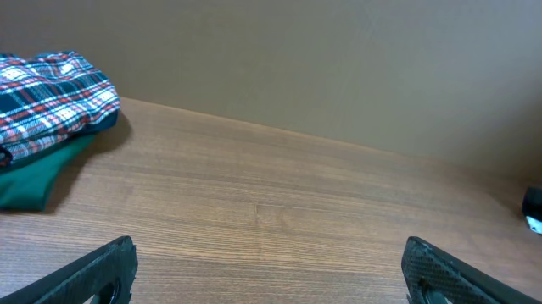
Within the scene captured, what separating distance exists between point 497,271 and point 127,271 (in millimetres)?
523

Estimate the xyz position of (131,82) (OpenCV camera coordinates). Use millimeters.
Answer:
(-283, -142, 558)

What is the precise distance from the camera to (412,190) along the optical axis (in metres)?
0.564

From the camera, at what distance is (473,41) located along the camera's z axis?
0.591 metres

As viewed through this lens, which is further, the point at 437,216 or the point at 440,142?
the point at 440,142

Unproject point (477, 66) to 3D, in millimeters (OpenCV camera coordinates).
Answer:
(475, -197, 624)

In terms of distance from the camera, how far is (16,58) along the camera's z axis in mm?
359

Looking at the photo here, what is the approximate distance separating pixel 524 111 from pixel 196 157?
0.829m

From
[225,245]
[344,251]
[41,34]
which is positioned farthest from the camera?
[41,34]

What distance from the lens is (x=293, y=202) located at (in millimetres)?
418

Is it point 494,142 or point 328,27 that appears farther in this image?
point 494,142

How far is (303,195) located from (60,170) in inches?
12.74

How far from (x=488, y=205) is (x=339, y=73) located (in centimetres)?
44.6

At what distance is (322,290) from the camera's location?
0.298m

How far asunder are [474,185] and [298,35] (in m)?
0.573

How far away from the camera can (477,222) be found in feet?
1.721

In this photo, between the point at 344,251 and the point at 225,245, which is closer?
the point at 225,245

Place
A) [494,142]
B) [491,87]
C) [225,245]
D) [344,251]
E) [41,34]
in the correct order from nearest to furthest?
[225,245] < [344,251] < [41,34] < [491,87] < [494,142]

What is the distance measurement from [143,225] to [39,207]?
4.05 inches

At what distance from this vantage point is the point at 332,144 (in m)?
0.655

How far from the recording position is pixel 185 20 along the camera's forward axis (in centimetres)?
51.2

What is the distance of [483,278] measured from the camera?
0.211 ft

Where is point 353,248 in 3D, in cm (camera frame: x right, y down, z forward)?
(11.0, 13.0, 36.8)
